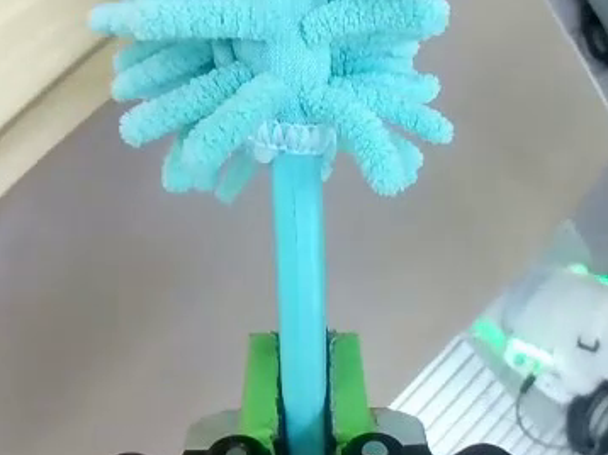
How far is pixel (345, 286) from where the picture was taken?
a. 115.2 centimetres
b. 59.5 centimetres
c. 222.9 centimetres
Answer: b.
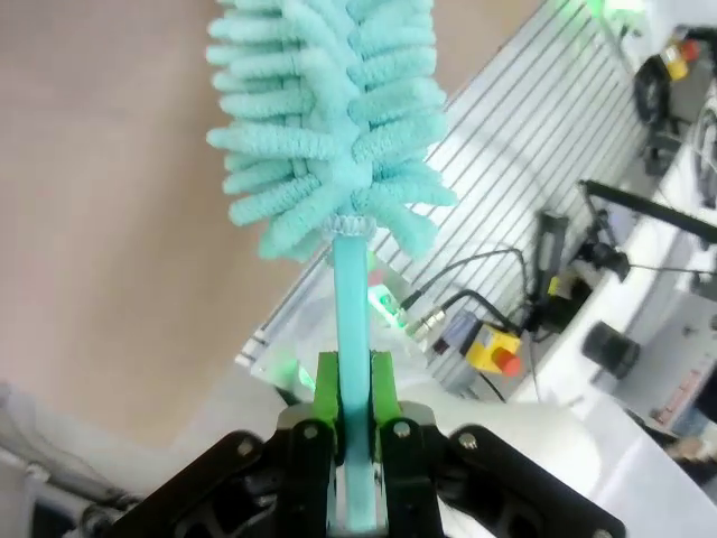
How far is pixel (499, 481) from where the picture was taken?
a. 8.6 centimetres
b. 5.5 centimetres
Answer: a.
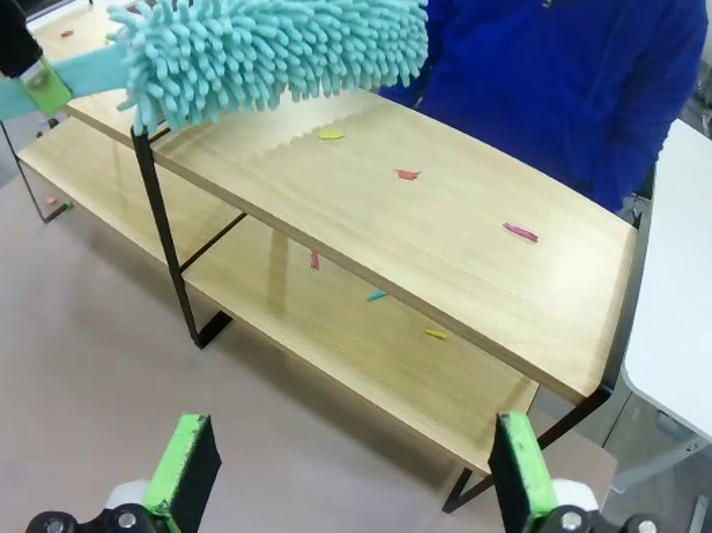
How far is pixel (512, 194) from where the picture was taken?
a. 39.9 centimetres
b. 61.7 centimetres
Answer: a.
